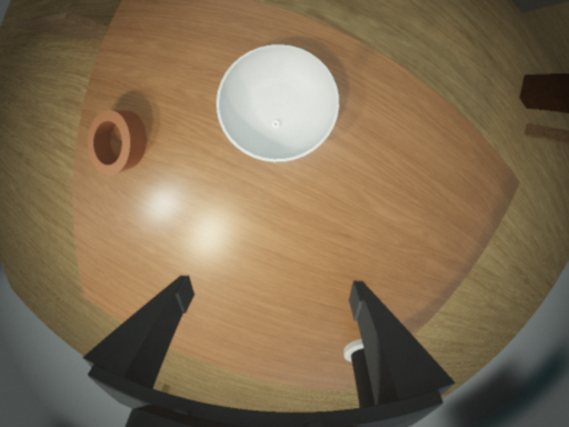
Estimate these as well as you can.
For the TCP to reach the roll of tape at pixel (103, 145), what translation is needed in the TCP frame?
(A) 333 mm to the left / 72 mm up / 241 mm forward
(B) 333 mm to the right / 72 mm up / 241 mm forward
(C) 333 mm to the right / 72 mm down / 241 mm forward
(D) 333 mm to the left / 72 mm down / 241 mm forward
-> A
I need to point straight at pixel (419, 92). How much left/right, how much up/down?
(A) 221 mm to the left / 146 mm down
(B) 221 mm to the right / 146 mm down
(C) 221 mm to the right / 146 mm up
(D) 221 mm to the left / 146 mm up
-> C
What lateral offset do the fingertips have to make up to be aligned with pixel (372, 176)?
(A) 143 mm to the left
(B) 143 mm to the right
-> B
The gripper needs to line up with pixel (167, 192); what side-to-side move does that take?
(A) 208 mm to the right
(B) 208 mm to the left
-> B
